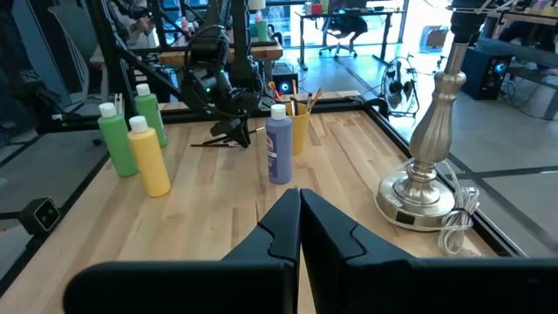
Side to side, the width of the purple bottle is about 46mm.
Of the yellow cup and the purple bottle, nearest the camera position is the purple bottle.
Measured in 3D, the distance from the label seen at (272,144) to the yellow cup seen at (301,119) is 124mm.
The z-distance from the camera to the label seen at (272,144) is 551mm.
